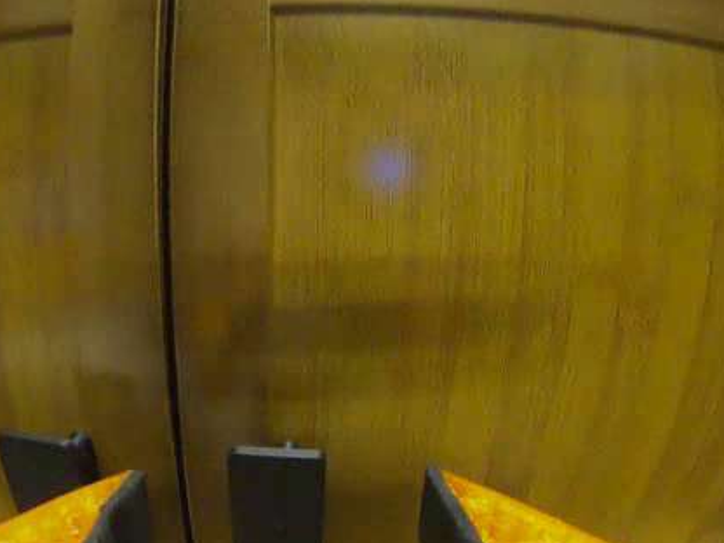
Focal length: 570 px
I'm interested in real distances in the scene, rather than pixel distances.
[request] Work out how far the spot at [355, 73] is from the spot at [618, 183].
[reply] roughly 0.094 m
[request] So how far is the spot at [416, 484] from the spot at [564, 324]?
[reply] roughly 0.084 m
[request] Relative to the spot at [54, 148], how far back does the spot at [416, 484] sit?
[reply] roughly 0.035 m
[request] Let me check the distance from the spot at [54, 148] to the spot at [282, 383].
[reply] roughly 0.117 m
